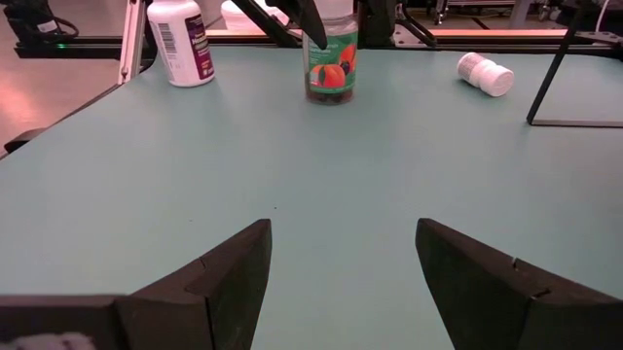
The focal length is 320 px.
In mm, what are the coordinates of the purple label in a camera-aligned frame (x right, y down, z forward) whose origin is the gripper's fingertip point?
-159, -211, 293
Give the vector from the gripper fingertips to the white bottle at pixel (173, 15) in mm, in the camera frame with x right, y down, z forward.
-178, -216, 271
